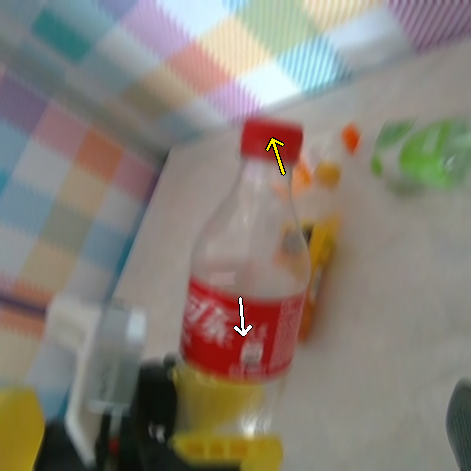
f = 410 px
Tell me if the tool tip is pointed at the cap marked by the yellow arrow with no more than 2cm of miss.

No.

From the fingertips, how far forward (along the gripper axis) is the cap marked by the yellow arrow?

12.7cm.

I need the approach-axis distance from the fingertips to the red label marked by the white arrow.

9.3cm.

